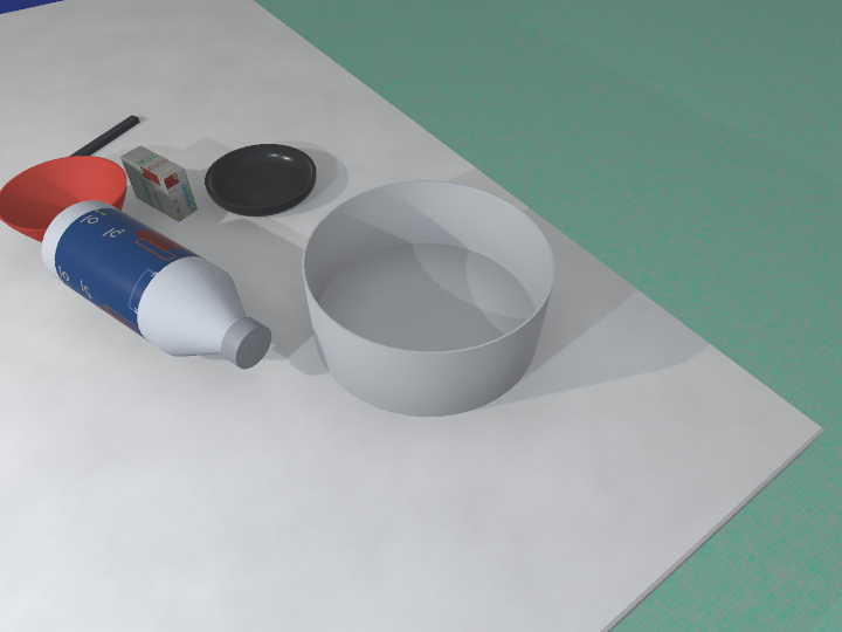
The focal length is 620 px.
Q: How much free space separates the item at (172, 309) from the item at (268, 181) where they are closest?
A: 7.1 centimetres
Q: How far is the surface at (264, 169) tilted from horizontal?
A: 0 deg
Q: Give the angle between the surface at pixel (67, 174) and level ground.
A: 62 deg
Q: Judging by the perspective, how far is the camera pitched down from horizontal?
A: 48 deg
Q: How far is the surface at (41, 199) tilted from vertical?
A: 31 deg
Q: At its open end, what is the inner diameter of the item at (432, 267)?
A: 15.8 centimetres
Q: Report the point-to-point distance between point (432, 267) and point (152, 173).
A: 23.2 centimetres
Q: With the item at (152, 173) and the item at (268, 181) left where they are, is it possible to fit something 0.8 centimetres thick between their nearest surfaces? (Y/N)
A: Y
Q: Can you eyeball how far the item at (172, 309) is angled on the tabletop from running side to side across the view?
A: 35 deg
